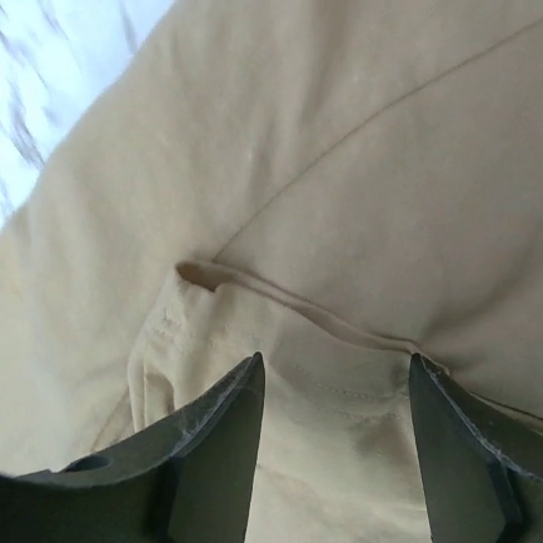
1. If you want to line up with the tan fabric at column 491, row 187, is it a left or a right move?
Right
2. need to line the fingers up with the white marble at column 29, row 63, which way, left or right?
Left
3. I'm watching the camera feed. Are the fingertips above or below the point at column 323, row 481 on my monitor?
Above
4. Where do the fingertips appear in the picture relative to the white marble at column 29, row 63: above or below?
Below
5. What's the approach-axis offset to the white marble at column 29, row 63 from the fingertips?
11.5 cm
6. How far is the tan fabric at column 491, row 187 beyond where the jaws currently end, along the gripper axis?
2.7 cm
